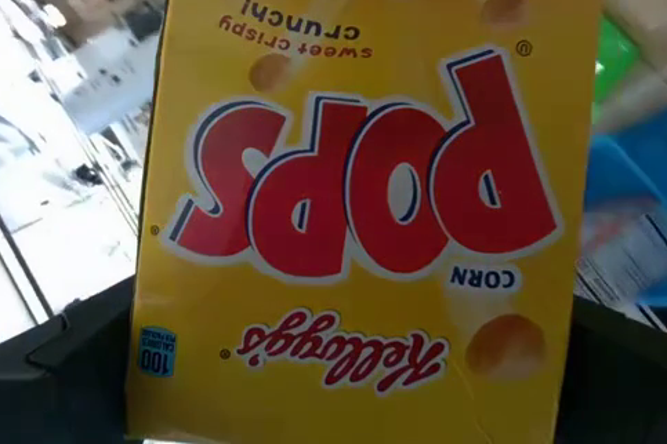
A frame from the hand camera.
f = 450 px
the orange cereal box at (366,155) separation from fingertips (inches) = 2
